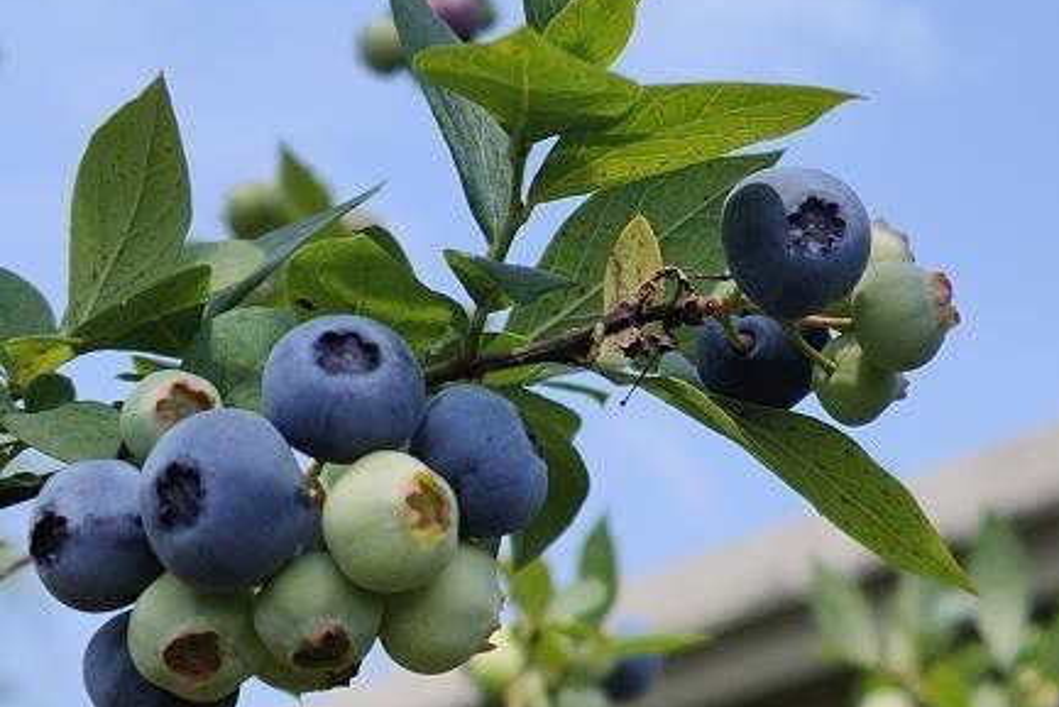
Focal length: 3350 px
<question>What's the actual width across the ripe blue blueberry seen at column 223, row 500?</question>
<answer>Approximately 1.5 centimetres</answer>
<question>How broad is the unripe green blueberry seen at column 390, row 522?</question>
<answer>Approximately 1.2 centimetres</answer>
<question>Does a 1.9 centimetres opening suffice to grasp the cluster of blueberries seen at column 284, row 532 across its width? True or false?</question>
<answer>False</answer>
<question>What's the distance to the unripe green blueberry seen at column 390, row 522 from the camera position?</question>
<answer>Approximately 28.0 centimetres</answer>
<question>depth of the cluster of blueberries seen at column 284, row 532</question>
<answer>Approximately 28.5 centimetres</answer>
